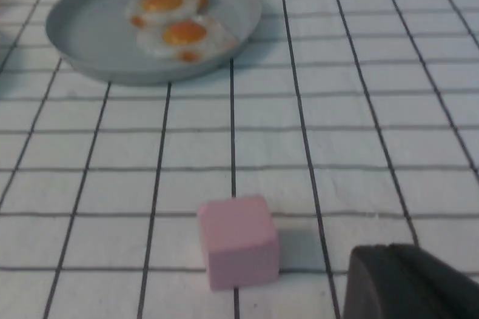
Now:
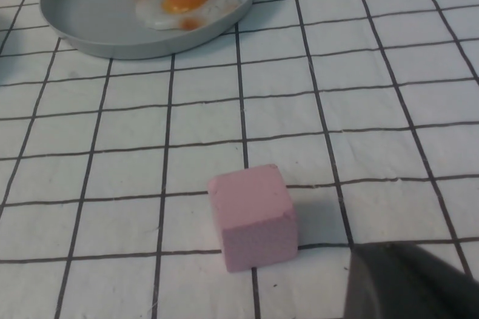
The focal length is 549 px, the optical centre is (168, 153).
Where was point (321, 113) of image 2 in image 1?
[307, 148]
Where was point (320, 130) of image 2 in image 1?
[305, 165]
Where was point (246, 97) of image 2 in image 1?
[237, 129]
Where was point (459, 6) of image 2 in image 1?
[441, 60]
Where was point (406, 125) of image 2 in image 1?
[386, 166]
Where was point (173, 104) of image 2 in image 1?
[167, 129]
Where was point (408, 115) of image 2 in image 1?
[388, 157]
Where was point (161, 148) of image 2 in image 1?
[153, 171]
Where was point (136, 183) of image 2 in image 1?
[127, 202]
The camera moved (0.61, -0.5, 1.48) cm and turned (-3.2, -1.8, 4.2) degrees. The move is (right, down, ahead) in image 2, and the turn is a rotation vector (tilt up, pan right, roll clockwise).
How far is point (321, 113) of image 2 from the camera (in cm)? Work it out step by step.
In image 1: (307, 148)
Lens distortion: small
With the camera's turn undone = (307, 148) rotated by (3.2, 1.8, -4.2) degrees = (324, 106)
Parallax in y = 106 - 113 = -7 px, too small to triangulate
Depth: about 33.9 cm
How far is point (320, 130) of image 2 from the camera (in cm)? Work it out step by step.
In image 1: (305, 165)
Lens distortion: small
With the camera's turn undone = (305, 165) rotated by (3.2, 1.8, -4.2) degrees = (323, 124)
Parallax in y = 124 - 130 = -6 px, too small to triangulate
Depth: about 32.9 cm
